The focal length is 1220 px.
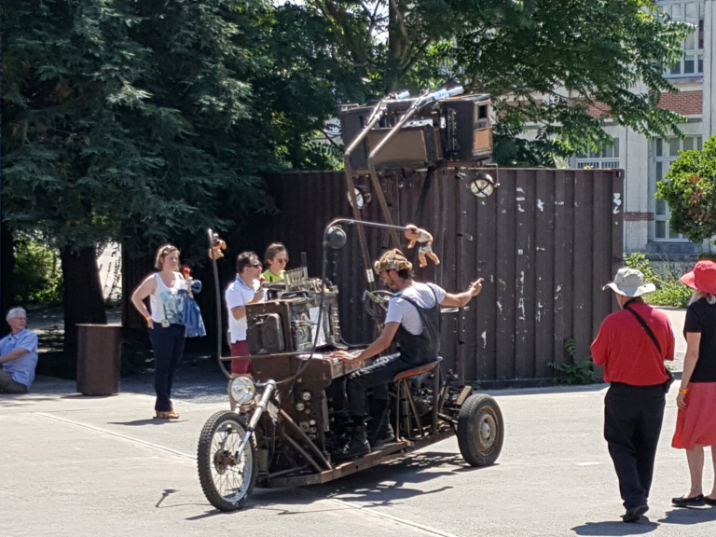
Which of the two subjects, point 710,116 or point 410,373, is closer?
point 410,373

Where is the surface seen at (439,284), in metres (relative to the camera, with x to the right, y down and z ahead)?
(0.78, 0.16, 11.72)

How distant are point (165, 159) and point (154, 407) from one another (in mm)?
4071

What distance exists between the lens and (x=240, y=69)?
16549 millimetres

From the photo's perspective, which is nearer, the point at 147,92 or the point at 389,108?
the point at 389,108

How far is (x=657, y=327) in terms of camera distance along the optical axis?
772 centimetres

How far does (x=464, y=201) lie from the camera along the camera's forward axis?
1443 centimetres

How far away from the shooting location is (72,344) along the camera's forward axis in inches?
731

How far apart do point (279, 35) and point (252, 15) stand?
623 mm

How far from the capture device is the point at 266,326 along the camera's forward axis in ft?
28.8

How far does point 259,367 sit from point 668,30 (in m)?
14.7

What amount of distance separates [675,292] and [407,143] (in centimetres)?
2149

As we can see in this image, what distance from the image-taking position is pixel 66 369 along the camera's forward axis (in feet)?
57.4

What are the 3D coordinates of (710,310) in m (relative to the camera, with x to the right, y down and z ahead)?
(2.29, 0.28, 7.87)

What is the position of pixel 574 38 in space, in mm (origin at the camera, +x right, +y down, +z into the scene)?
(3585, -3802, 20092)

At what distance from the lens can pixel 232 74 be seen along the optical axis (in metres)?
16.7

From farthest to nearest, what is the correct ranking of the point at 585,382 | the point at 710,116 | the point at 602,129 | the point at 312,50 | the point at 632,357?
the point at 710,116, the point at 602,129, the point at 312,50, the point at 585,382, the point at 632,357

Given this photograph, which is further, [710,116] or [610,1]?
[710,116]

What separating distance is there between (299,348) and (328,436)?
0.67 m

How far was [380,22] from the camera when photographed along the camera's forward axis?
68.2 feet

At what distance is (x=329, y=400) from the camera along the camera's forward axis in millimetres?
8880

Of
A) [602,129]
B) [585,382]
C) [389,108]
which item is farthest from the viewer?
[602,129]

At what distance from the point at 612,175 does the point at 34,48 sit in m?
7.28
